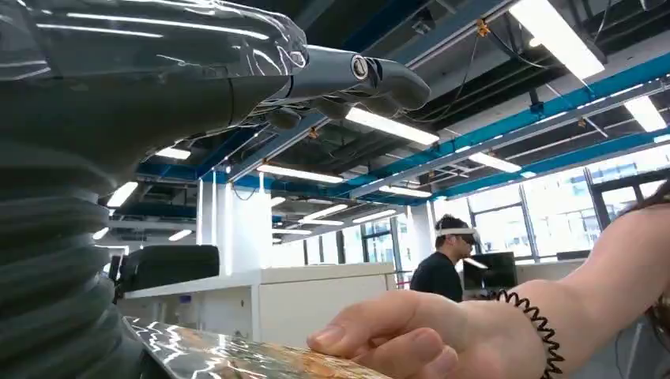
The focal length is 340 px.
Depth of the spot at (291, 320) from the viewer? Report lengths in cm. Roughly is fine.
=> 33 centimetres
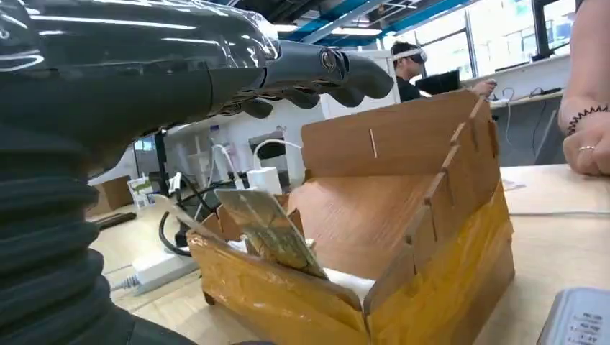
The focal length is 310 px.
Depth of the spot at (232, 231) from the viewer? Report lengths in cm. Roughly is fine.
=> 29 centimetres
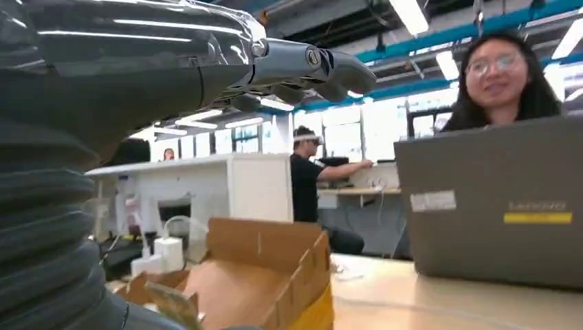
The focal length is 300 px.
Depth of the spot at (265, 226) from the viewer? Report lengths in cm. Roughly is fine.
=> 40 centimetres
